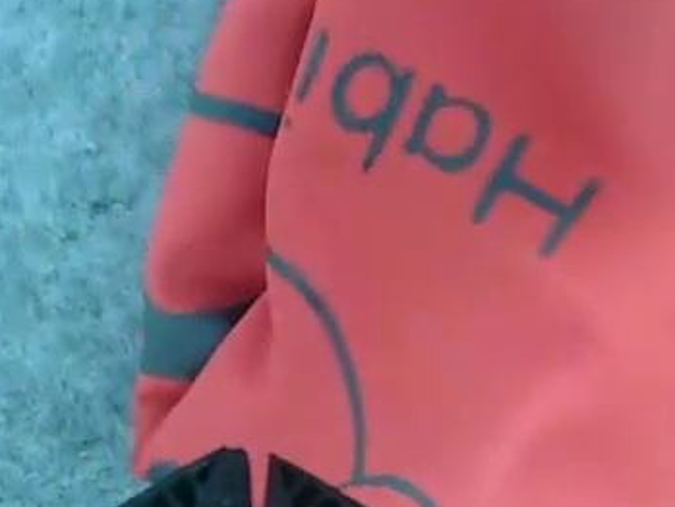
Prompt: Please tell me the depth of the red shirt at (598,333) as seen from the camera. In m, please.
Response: Approximately 0.17 metres.

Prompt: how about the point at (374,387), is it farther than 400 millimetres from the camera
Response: No

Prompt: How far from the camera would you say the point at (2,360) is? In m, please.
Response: I'd estimate 0.16 metres.

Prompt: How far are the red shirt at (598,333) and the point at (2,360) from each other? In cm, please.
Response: The distance is about 11 centimetres.

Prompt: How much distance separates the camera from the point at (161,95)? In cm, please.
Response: 16 centimetres from the camera.

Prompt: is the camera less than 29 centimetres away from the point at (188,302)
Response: Yes

